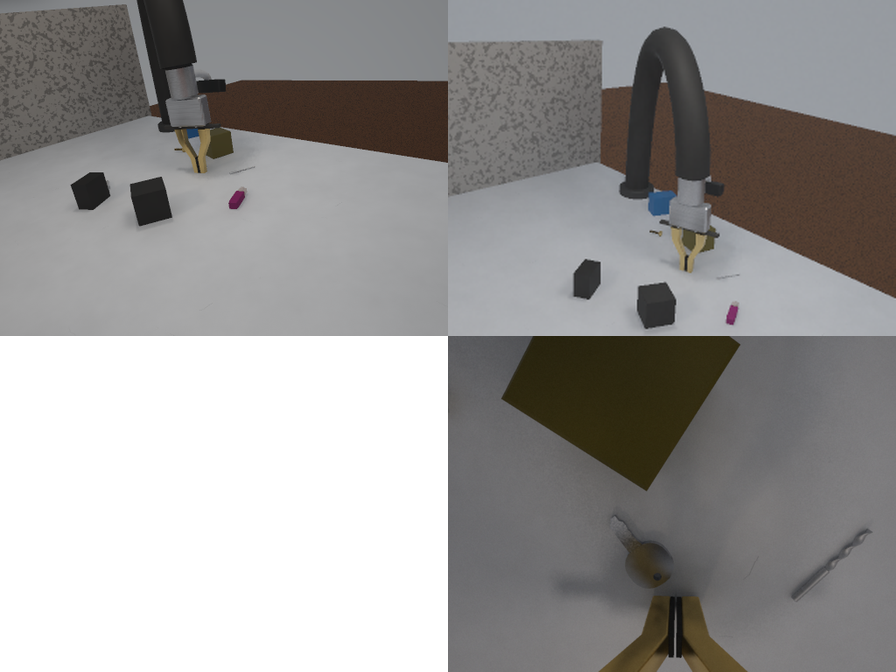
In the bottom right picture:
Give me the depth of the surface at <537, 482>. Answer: 13 centimetres
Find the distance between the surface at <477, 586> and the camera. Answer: 14 centimetres
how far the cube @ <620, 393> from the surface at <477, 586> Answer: 13 centimetres
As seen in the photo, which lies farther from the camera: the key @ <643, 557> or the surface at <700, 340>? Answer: The key @ <643, 557>
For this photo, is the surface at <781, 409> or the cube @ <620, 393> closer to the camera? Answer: The cube @ <620, 393>
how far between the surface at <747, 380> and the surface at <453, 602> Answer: 18 centimetres
